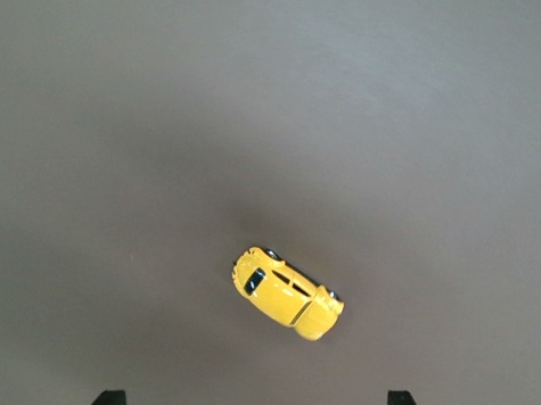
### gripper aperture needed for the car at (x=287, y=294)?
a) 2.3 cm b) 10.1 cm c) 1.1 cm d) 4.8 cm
d)

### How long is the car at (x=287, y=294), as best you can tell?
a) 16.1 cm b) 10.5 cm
b)

